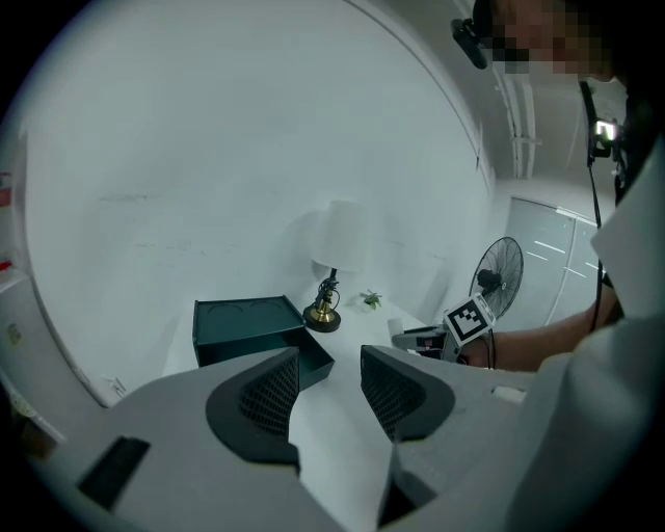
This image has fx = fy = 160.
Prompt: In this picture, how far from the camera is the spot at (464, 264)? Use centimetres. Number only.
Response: 128.9

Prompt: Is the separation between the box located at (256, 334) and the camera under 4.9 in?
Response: Nope

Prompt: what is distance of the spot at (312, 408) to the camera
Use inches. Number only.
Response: 9.7

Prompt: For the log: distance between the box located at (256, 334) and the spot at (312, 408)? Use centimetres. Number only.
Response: 19.4

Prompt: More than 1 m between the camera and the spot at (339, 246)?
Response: Nope

